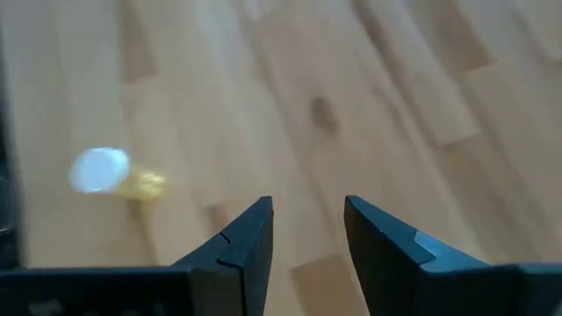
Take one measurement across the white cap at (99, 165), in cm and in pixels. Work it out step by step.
True span ≈ 2.6 cm
Edges: (99, 147), (99, 192)
Span in pixels = 192 - 147 = 45 px
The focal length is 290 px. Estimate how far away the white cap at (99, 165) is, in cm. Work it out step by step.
Distance from the camera = focal length × true span / span in pixels = 290 × 2.6 / 45 = 16.8 cm
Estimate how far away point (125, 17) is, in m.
0.26
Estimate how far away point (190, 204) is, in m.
0.21
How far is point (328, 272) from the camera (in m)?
0.20
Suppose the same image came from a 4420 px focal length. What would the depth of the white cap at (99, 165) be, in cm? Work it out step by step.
Distance from the camera = focal length × true span / span in pixels = 4420 × 2.6 / 45 = 255.4 cm
